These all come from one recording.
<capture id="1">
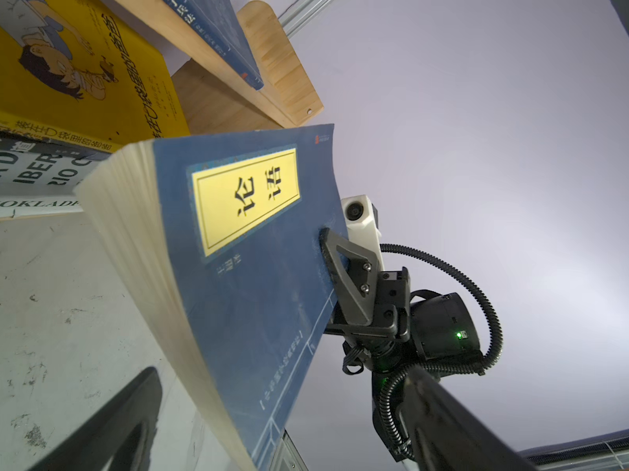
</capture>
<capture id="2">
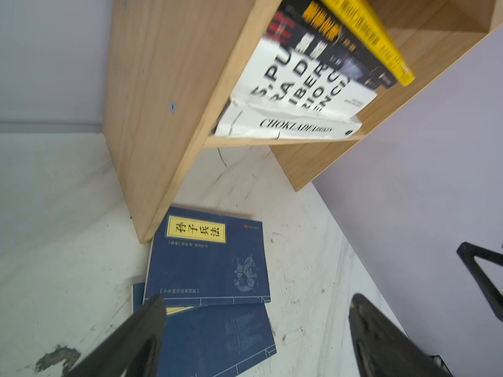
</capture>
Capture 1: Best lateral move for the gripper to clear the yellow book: right.
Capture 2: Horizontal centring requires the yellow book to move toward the left.
